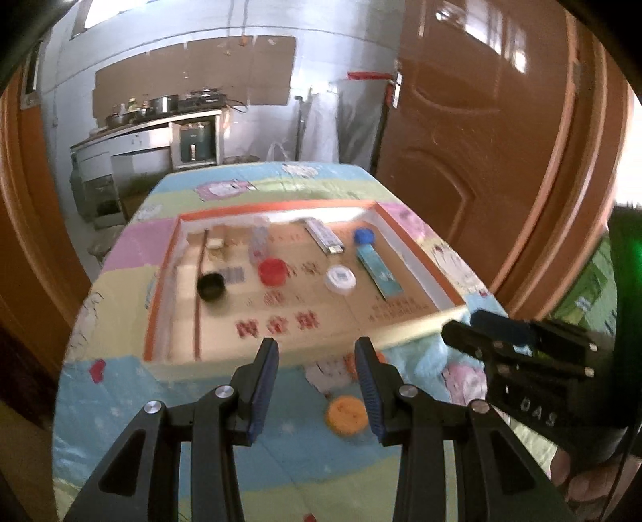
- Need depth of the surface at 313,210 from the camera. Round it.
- ~35cm
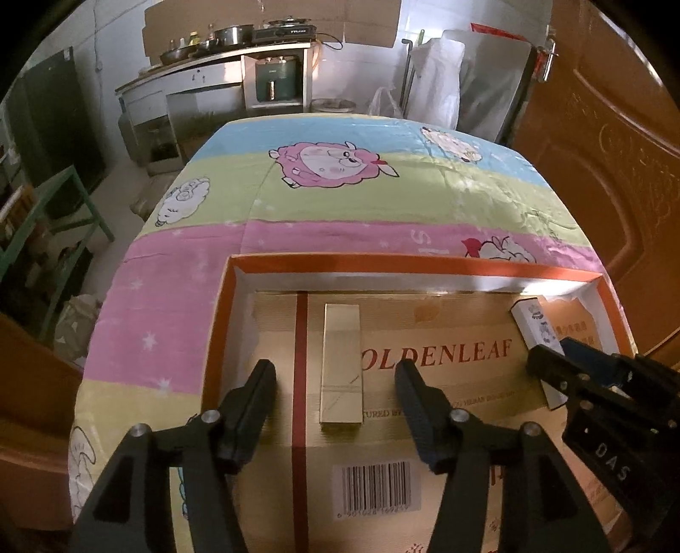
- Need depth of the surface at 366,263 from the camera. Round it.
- ~13cm
